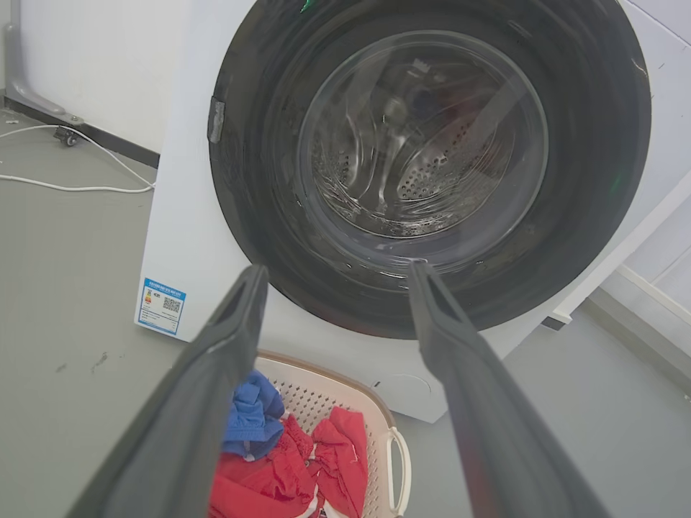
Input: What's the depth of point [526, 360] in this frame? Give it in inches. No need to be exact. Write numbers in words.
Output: Forty-three inches
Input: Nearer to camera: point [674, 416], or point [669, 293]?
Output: Point [674, 416]
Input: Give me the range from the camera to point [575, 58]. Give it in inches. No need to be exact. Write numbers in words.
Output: Thirteen inches
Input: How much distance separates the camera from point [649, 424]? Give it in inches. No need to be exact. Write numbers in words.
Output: Forty-two inches
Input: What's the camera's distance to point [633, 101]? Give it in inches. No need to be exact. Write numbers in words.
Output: Thirteen inches
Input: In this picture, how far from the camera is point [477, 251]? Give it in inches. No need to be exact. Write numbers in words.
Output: Twenty inches
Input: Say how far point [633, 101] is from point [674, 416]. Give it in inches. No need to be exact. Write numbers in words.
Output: Fifty-five inches
